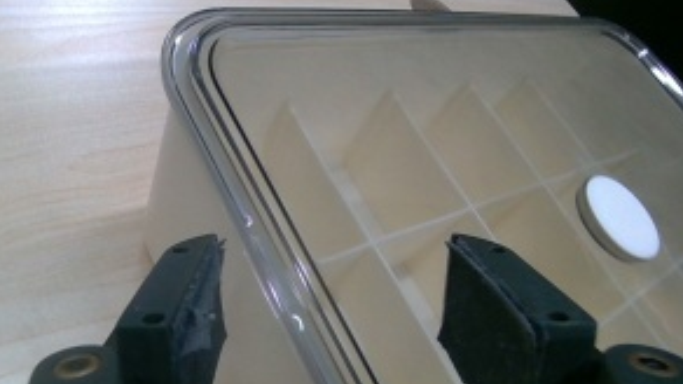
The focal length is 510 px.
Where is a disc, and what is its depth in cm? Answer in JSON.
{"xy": [621, 218], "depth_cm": 18.7}
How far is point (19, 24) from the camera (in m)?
0.220
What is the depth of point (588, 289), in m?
0.224
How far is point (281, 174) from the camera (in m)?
0.200
